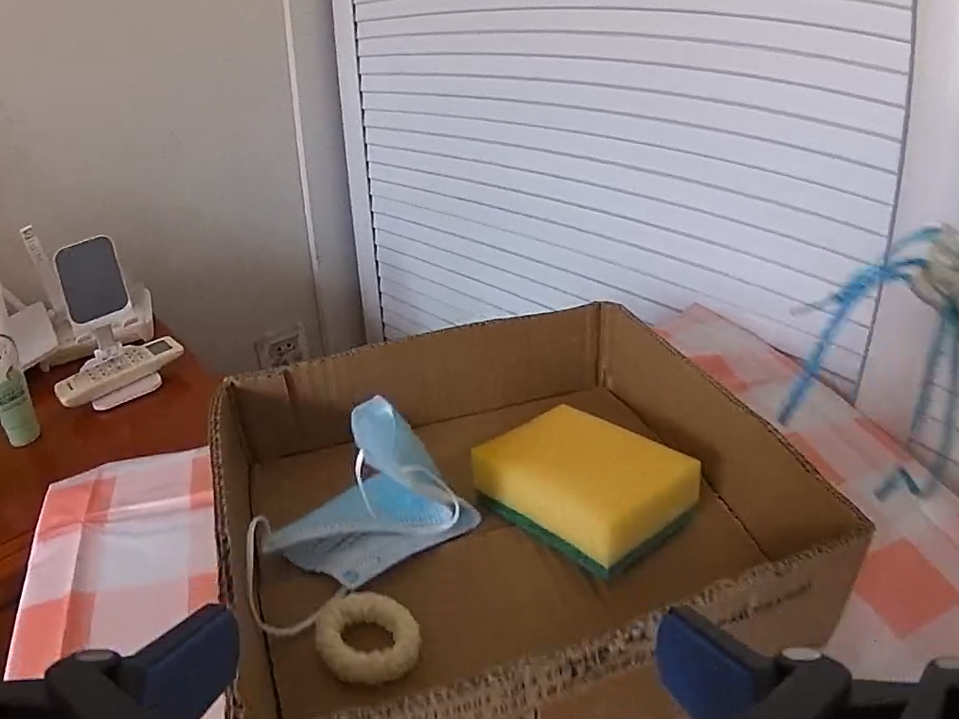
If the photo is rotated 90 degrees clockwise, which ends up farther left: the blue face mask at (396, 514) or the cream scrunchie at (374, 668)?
the cream scrunchie
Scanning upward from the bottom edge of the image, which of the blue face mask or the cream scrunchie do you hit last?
the blue face mask
